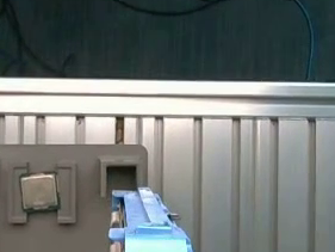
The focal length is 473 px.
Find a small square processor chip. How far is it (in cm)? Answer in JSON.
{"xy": [38, 191], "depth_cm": 45.6}
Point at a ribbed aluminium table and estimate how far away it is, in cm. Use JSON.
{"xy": [334, 224], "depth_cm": 49.0}
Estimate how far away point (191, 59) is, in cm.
135.3
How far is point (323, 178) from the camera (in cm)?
49.1
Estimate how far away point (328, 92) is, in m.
0.493
